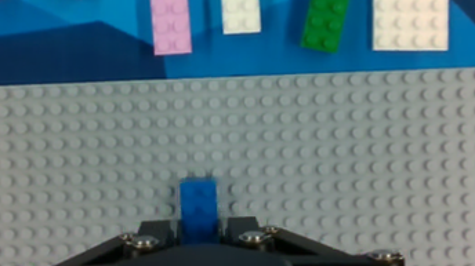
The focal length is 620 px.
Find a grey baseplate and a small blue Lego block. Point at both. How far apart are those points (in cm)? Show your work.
Grey baseplate: pixel (463, 166), depth ≈ 28.4 cm
Small blue Lego block: pixel (198, 201), depth ≈ 26.1 cm
Difference in the image plane ≈ 12.1 cm
Depth difference = 28.4 − 26.1 = 2.3 cm
Distance = √(difference in the image plane² + depth difference²) = √(12.1² + 2.3²) = 12.3 cm
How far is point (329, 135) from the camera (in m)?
0.285
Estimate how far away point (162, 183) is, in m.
0.287
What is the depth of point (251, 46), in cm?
28.6
